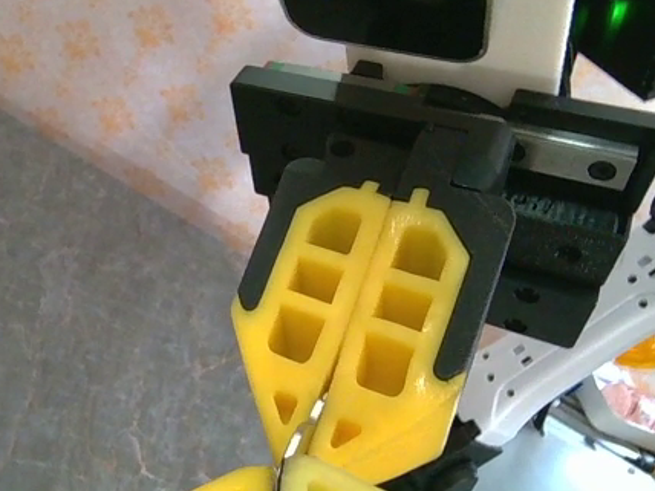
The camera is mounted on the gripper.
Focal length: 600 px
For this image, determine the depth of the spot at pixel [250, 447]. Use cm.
Roughly 52.5 centimeters.
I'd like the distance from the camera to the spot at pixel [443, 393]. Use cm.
Roughly 11.6 centimeters.
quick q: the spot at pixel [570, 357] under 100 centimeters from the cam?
Yep.
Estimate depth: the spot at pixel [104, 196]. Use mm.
Roughly 670 millimeters.
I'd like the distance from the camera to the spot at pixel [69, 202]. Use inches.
Roughly 24.8 inches.
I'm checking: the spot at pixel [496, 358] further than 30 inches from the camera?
Nope.
